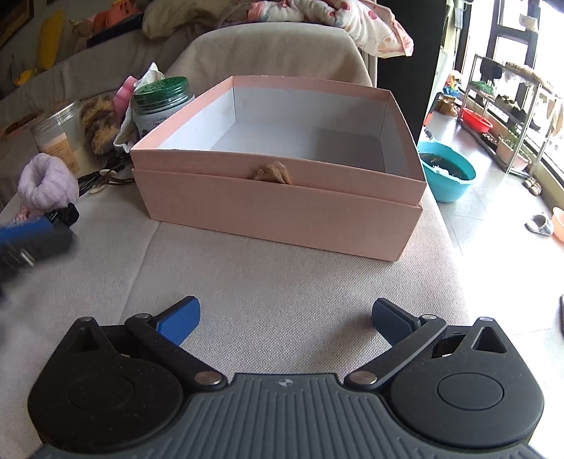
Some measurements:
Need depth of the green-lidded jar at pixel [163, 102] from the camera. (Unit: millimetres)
221 millimetres or so.

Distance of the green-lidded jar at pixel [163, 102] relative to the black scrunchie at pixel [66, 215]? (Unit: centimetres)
Roughly 14.8 centimetres.

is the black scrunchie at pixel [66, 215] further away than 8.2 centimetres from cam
Yes.

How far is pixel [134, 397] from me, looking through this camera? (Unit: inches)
About 1.7 inches.

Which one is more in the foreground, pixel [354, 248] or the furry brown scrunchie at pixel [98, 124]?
The closer one is pixel [354, 248].

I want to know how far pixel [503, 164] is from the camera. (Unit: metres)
Pixel [503, 164] sits about 1.366 metres away.

